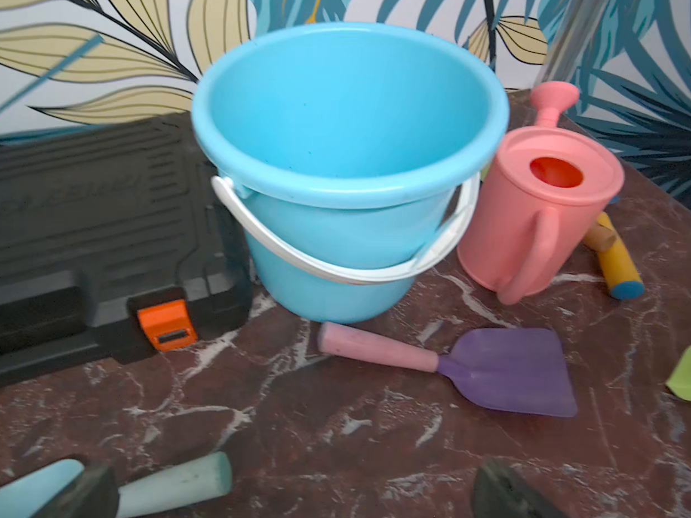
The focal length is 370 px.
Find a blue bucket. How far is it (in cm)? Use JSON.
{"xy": [348, 118], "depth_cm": 37.8}
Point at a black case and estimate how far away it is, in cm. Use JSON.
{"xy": [0, 259], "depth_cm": 32.1}
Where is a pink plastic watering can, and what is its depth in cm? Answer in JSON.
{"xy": [556, 176], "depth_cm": 32.3}
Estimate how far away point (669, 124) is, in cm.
49.9
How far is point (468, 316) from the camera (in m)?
0.36
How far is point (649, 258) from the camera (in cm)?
39.7
